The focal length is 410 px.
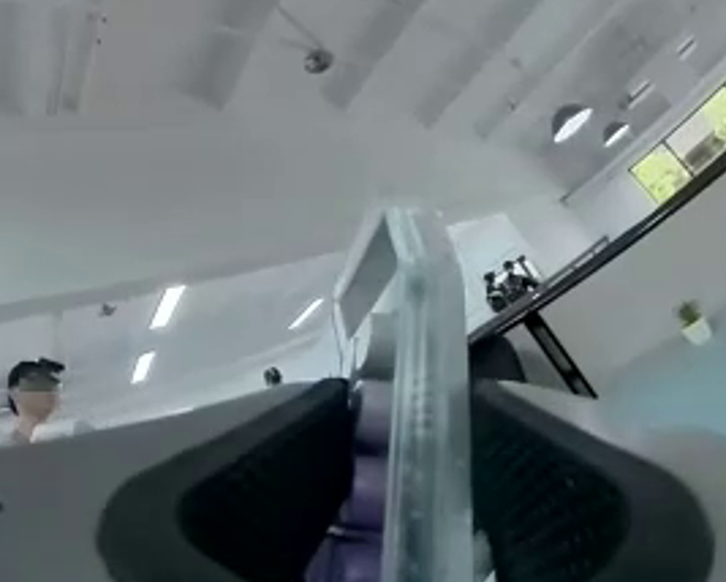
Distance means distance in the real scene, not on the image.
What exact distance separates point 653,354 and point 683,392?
10.27 inches

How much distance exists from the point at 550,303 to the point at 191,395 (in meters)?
5.810

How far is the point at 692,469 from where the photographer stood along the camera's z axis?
0.204 feet

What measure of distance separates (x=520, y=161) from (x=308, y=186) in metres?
3.988

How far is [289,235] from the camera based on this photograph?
300.6cm

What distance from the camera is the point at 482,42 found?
3.631 meters

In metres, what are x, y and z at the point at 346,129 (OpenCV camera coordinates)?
(-0.181, -1.537, 3.746)

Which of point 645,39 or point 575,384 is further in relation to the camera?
point 645,39

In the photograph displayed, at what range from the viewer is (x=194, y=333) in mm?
4997

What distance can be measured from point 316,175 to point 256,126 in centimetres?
63.9

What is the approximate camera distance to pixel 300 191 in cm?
318.4

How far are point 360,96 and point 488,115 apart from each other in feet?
6.657

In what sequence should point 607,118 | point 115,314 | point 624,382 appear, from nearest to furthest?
point 624,382 → point 115,314 → point 607,118

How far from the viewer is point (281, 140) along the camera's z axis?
3240 millimetres

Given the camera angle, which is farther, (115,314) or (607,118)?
(607,118)

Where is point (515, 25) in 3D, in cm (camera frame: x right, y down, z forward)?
(159.2, -272.2, 349.4)

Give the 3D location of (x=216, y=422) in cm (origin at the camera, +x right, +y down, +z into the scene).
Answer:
(-3.2, 2.9, 9.1)

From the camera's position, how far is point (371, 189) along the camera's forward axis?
3647 mm

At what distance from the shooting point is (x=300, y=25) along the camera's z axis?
2570mm

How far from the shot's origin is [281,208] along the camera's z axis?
3.037 meters

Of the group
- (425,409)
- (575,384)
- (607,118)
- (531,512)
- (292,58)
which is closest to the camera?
(531,512)

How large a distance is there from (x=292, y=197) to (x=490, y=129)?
129.81 inches
